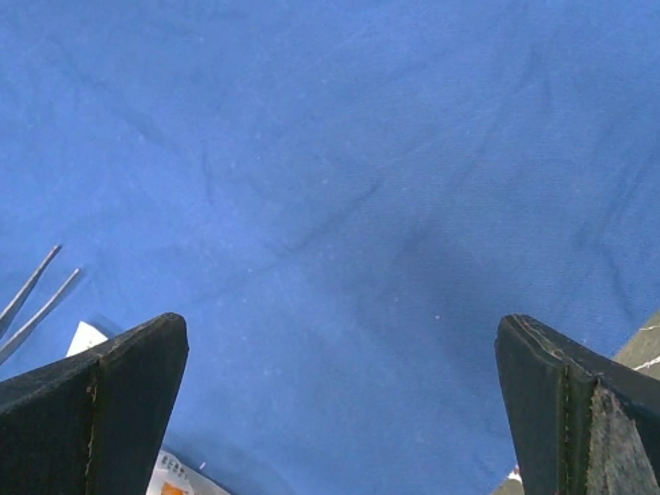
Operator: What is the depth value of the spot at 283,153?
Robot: ~285 mm
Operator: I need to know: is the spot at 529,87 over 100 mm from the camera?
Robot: Yep
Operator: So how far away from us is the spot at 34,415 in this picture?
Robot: ~81 mm
